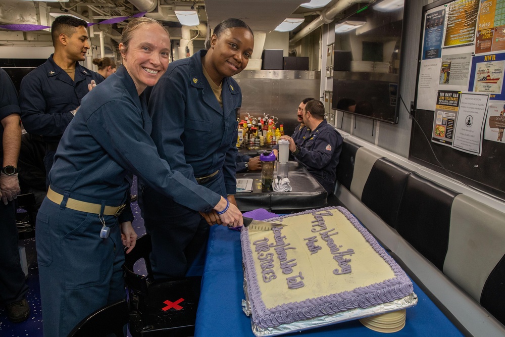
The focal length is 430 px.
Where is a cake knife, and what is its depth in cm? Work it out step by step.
Pixel: (260, 225)
Opposite edges: (244, 223), (285, 225)
Span in pixels = sqrt((285 - 244)**2 + (225 - 223)**2) = 41 px
Actual span ~ 16.1 cm
Depth = focal length * actual span / span in pixels = 430 * 16.1 / 41 = 168.9 cm
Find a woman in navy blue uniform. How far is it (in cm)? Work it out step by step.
Pixel: (195, 144)
Opposite edges: (167, 275), (223, 20)
Span in pixels = sqrt((223 - 167)**2 + (275 - 20)**2) = 261 px
Actual span ~ 114.7 cm
Depth = focal length * actual span / span in pixels = 430 * 114.7 / 261 = 189.0 cm
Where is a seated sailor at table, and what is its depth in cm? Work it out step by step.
Pixel: (317, 146)
Opposite edges: (310, 100), (329, 192)
Span in pixels = sqrt((329 - 310)**2 + (192 - 100)**2) = 94 px
Actual span ~ 68.3 cm
Depth = focal length * actual span / span in pixels = 430 * 68.3 / 94 = 312.4 cm
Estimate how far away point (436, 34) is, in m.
2.232
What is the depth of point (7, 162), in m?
2.169
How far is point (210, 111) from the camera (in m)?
1.913
